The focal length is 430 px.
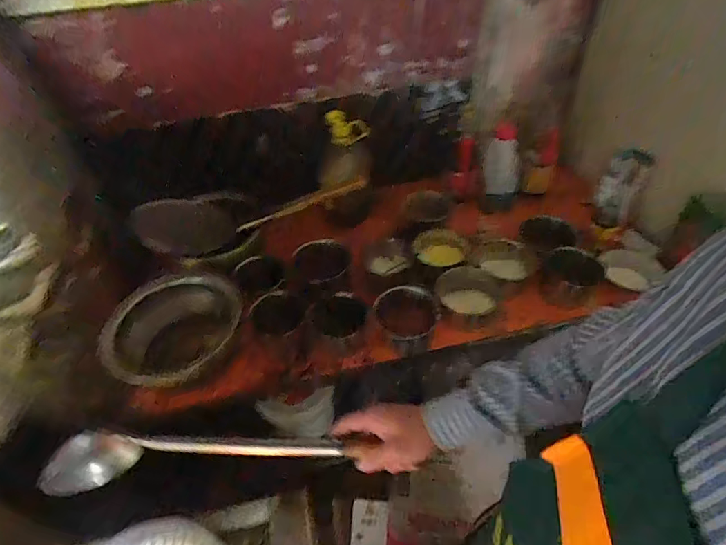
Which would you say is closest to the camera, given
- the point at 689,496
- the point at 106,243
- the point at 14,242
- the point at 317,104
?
the point at 689,496

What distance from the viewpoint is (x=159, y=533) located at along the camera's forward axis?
0.704 meters

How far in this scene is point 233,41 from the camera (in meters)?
1.017

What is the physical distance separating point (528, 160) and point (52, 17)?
1257 mm

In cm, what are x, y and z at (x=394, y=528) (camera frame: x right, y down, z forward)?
(10.0, 82.8, 137.9)

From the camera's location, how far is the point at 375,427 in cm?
55.8

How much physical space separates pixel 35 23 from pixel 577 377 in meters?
1.258

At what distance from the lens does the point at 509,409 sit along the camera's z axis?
515mm

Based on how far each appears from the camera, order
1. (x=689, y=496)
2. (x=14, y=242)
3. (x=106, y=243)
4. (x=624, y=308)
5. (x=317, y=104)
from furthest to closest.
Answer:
(x=317, y=104) → (x=106, y=243) → (x=14, y=242) → (x=624, y=308) → (x=689, y=496)

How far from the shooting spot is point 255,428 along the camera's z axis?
4.023 ft

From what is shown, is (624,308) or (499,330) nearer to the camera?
(624,308)

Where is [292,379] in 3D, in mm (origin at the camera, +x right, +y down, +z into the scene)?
(-170, 257, 1026)

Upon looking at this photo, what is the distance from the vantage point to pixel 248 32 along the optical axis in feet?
3.213

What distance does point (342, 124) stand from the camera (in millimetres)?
1149

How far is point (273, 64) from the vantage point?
1.059m

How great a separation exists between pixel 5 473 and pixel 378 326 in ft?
3.393

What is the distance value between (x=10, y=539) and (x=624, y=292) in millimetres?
1665

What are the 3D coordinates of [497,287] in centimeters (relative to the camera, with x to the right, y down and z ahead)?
(34.1, 3.8, 107.8)

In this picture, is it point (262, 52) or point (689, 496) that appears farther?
point (262, 52)

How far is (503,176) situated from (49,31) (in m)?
1.199

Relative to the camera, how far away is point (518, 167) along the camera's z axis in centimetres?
129.5

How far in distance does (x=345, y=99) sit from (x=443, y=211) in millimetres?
481

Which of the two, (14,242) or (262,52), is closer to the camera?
(14,242)
